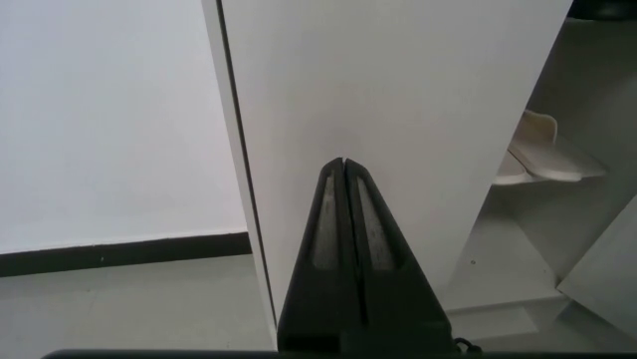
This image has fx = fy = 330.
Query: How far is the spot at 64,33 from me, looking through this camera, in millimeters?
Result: Looks like 414 millimeters.
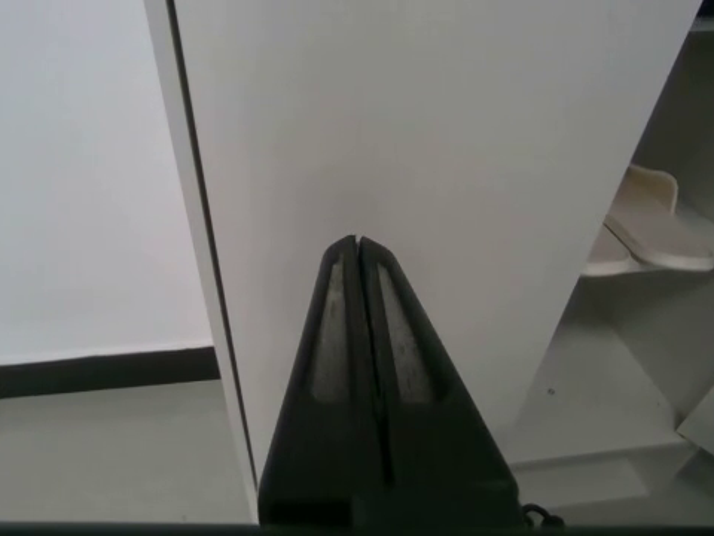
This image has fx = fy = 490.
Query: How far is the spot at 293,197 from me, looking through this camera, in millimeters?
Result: Looks like 212 millimeters.
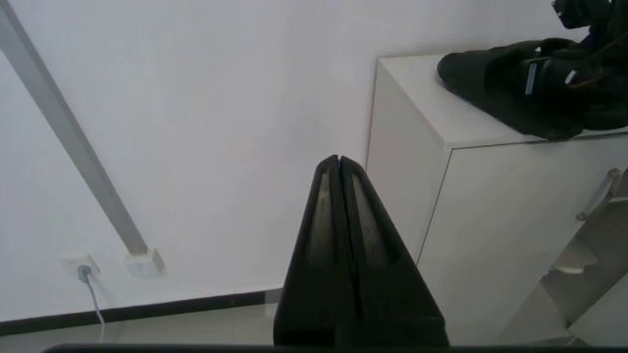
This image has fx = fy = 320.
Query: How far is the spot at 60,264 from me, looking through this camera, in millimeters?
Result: Looks like 745 millimeters.
